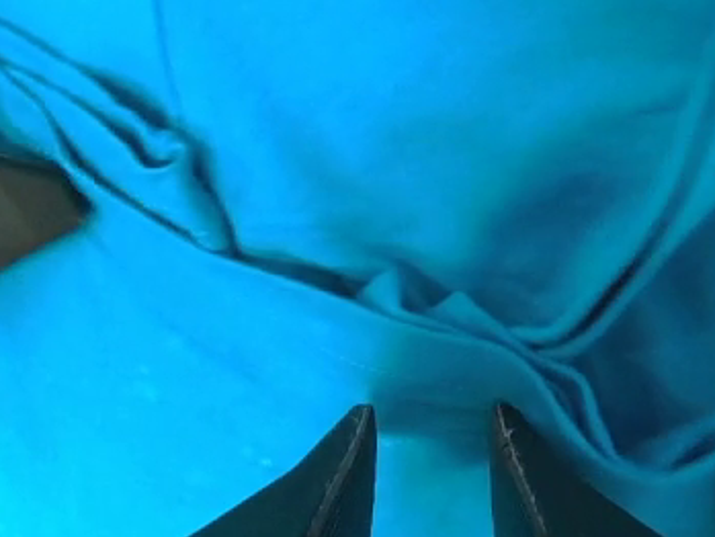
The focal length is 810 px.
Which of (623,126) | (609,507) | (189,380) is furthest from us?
(189,380)

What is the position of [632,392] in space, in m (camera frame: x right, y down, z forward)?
(0.047, 0.021, 0.134)

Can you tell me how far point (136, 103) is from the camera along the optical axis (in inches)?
6.52

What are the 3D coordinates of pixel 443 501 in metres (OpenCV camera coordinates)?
(0.018, 0.048, 0.162)

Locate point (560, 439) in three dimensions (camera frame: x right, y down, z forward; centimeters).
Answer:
(3.5, 3.0, 13.7)

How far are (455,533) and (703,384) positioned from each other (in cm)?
6.2

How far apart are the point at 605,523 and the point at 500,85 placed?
2.76 inches

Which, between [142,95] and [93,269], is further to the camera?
[93,269]

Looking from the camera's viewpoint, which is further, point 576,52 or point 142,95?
point 142,95

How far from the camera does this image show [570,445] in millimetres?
136

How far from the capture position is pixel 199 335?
182 millimetres

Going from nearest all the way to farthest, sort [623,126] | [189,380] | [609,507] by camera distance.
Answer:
[609,507], [623,126], [189,380]

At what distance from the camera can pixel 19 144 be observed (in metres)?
0.189

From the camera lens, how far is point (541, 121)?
0.124 metres

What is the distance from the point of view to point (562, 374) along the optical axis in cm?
13.5

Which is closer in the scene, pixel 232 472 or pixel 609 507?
pixel 609 507

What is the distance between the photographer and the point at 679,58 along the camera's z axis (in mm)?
112

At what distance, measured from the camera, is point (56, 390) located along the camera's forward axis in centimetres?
21.6

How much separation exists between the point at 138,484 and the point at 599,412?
0.413 feet

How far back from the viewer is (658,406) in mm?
133

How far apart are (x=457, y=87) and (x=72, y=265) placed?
11.2 centimetres

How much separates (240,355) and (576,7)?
0.100 metres
